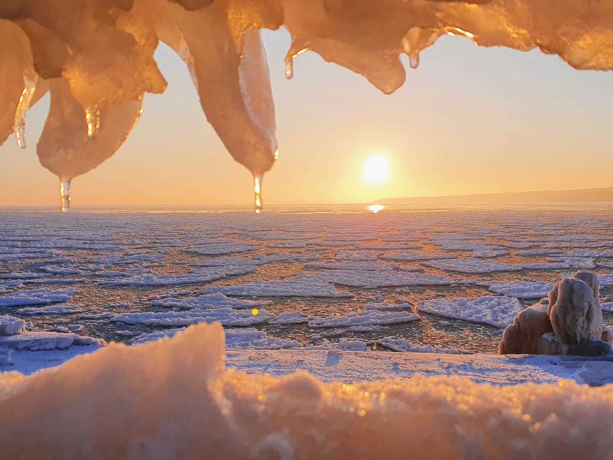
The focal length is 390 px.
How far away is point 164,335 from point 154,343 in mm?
2768

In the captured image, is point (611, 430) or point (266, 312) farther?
point (266, 312)

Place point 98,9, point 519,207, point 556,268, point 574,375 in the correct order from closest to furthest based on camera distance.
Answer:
point 98,9
point 574,375
point 556,268
point 519,207

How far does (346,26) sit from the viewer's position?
1544 mm

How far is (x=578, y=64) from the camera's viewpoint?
143cm

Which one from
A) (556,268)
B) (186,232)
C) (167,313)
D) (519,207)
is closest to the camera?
(167,313)

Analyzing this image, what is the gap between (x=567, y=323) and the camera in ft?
6.85

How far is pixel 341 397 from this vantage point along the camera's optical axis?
0.67 meters

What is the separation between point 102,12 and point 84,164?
0.86m

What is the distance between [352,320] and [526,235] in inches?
468

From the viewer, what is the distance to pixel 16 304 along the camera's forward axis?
446cm

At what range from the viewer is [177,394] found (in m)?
0.61

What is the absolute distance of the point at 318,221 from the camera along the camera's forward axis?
23781mm

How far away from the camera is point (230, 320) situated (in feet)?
12.3

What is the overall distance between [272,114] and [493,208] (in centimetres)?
5876

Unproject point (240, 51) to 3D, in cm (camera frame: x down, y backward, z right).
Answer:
(-70, -155, -26)

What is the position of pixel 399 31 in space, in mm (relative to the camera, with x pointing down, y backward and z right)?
(-797, -1582, 374)

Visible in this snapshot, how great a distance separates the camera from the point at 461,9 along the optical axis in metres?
1.49

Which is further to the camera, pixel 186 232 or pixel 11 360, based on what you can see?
pixel 186 232

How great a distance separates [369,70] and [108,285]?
17.0 feet

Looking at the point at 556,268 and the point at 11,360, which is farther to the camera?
the point at 556,268

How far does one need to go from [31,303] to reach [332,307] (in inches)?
135

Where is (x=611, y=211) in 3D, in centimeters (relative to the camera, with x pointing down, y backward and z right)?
(-157, -3366, 2609)
